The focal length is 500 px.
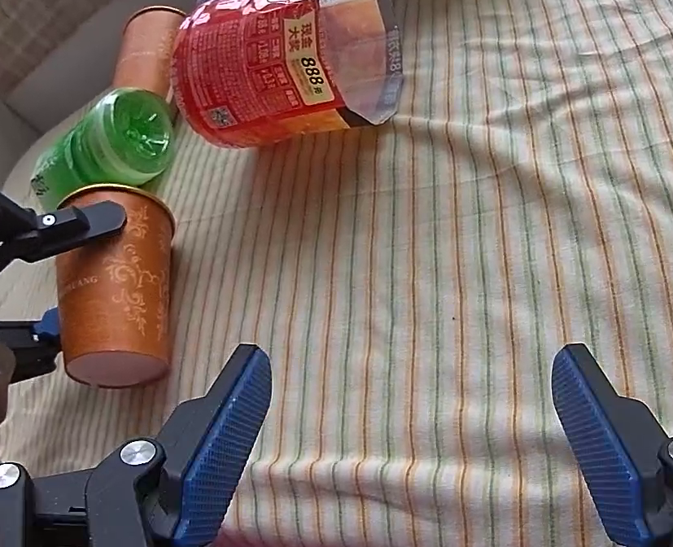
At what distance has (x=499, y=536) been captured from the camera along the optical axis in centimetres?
13.1

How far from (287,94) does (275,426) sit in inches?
5.39

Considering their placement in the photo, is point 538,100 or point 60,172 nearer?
point 538,100

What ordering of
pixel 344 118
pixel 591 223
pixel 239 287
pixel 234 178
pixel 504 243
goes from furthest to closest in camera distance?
pixel 234 178, pixel 239 287, pixel 344 118, pixel 504 243, pixel 591 223

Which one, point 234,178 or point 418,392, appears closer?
point 418,392

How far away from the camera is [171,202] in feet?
0.999

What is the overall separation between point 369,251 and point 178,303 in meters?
0.113

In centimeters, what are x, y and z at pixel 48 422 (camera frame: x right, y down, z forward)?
(-19.1, 10.1, 28.0)

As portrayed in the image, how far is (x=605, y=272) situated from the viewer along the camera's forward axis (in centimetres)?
14.7

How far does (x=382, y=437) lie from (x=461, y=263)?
2.76 inches

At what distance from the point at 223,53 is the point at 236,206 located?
87 mm

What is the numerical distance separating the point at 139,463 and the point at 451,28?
253 mm

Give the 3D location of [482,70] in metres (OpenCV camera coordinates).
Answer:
(0.068, -0.097, 0.218)

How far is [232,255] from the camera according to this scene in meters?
0.251

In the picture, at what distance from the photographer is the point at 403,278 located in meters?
0.192

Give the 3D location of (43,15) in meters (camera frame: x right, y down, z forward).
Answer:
(-0.401, -0.317, 0.513)

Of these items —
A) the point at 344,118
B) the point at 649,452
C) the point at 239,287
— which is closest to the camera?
the point at 649,452

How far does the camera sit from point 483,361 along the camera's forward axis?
161 millimetres

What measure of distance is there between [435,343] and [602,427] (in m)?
0.097

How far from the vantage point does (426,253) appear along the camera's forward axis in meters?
0.192

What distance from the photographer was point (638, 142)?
0.519ft

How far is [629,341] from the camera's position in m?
0.135

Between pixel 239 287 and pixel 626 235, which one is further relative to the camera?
pixel 239 287
